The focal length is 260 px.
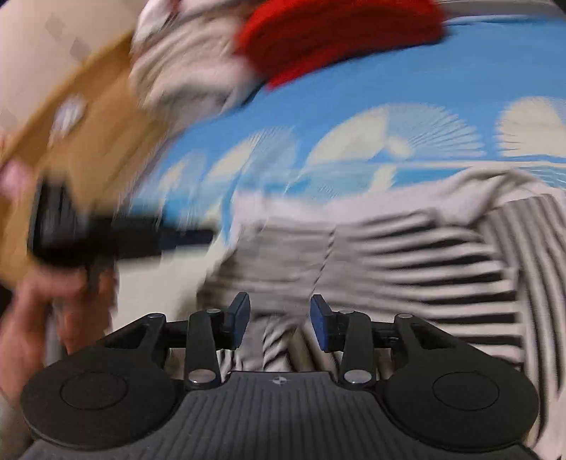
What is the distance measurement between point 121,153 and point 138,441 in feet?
4.099

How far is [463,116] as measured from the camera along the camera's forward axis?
29.2cm

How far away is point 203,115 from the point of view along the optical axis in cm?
90.2

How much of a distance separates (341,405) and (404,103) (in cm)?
47.4

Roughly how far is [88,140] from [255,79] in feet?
2.491

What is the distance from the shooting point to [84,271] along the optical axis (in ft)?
0.611

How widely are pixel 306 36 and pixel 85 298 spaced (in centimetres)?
72.2

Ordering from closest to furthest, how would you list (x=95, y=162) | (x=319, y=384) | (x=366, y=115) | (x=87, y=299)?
(x=319, y=384)
(x=87, y=299)
(x=366, y=115)
(x=95, y=162)

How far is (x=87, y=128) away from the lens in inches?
33.19

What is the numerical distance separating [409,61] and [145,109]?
1.129 meters

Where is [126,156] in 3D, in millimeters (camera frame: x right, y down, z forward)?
(-699, -366, 1009)

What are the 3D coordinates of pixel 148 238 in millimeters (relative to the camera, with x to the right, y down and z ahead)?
(-122, 1, 223)

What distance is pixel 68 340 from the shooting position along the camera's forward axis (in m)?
0.160

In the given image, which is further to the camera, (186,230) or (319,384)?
(186,230)

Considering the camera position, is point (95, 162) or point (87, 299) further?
point (95, 162)

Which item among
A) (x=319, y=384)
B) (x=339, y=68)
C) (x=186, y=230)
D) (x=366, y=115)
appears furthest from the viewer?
(x=339, y=68)

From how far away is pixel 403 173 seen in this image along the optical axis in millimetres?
306

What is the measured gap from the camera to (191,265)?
44.4 centimetres

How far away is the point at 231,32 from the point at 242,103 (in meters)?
0.260

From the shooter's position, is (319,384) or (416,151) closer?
(319,384)

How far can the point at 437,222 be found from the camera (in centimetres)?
21.8

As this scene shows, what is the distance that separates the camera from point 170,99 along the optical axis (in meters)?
0.888

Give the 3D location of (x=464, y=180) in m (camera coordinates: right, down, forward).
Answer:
(0.176, -0.055, 0.205)
